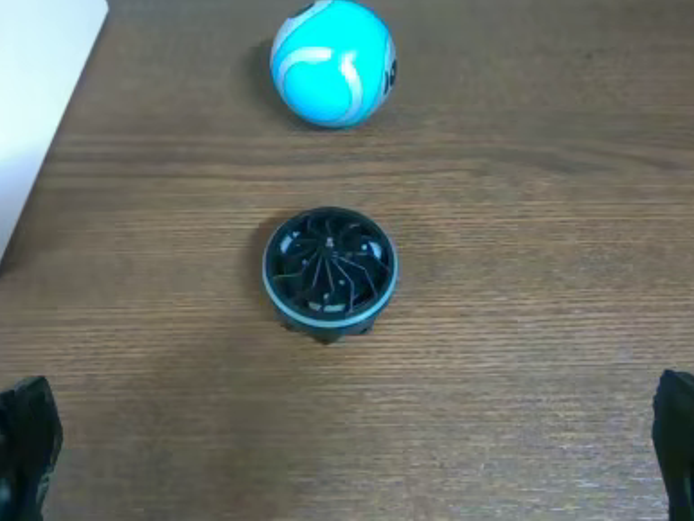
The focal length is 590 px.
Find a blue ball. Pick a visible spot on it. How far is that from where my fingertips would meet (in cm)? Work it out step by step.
Where the fingertips would meet: pixel (338, 409), depth ≈ 9.5 cm
Blue ball: pixel (335, 52), depth ≈ 25.6 cm
Ahead = object depth − fingertip depth = 25.6 − 9.5 = 16.1 cm
Right of the fingertips ≈ -0.2 cm
Down from the fingertips ≈ -9.7 cm
Total distance = √(ahead² + right² + down²) = √(16.1² + (-0.2)² + (-9.7)²) = 18.8 cm
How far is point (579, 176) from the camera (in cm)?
28.3
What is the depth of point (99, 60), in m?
0.331
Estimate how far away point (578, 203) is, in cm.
27.3
